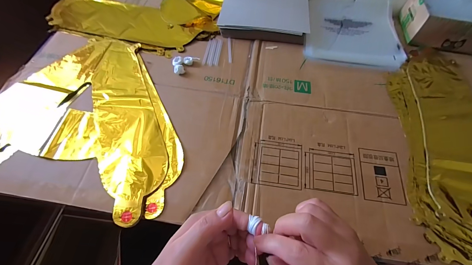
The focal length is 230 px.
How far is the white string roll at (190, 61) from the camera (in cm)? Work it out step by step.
Opposite edges: (183, 57), (199, 59)
True span ≈ 3.5 cm
Span in the image = √((199 − 183)² + (59 − 57)²) = 16 px
Depth = focal length × true span ÷ span in the image = 230 × 3.5 ÷ 16 = 50.3 cm
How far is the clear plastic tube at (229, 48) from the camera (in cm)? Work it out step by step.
Opposite edges: (229, 37), (230, 63)
True span ≈ 5.8 cm
Span in the image = √((230 − 229)² + (63 − 37)²) = 26 px
Depth = focal length × true span ÷ span in the image = 230 × 5.8 ÷ 26 = 51.3 cm
